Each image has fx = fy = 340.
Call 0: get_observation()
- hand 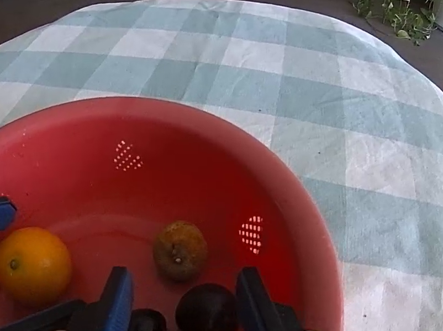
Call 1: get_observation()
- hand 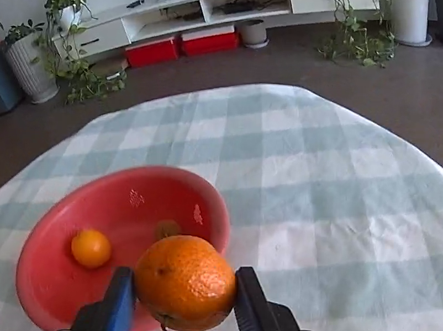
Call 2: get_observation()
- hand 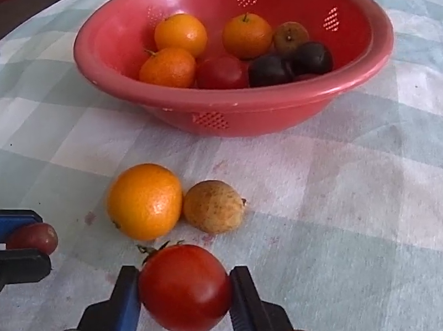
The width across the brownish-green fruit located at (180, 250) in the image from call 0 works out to 26 millimetres.
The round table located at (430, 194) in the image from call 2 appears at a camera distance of 150 millimetres.
